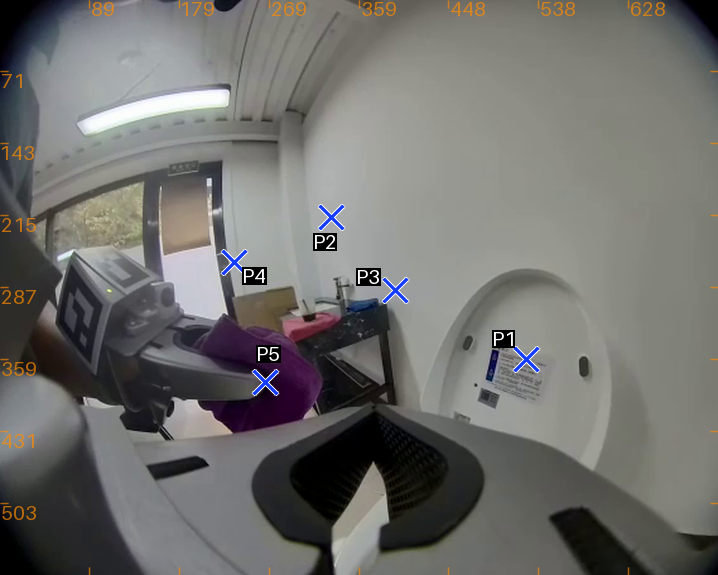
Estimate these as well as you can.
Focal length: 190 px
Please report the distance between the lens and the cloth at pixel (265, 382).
roughly 0.15 m
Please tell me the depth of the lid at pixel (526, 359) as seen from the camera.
roughly 0.31 m
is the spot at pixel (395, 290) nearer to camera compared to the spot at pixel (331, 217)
yes
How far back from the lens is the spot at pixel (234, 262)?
roughly 1.82 m
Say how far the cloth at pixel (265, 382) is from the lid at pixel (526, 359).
roughly 0.48 m
